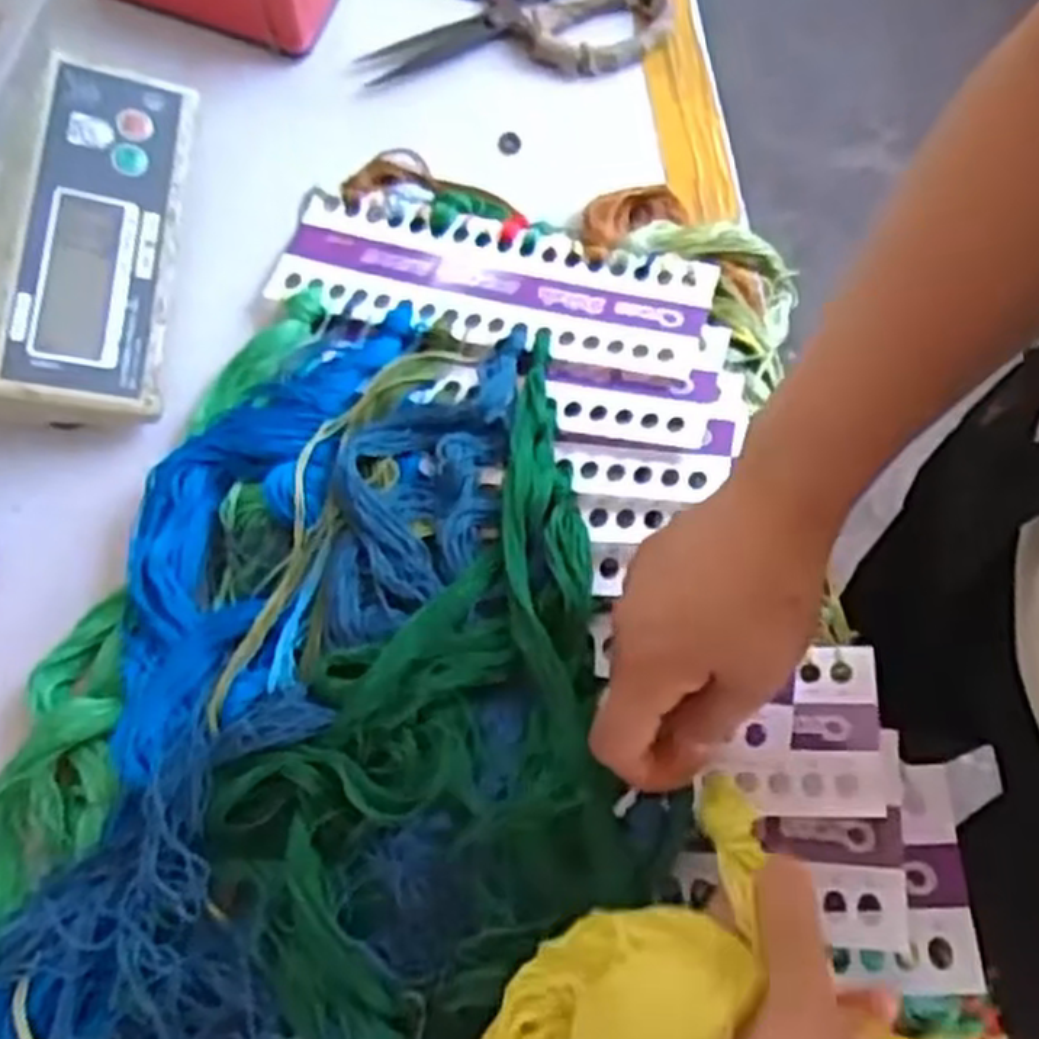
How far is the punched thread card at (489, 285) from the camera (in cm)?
58.6
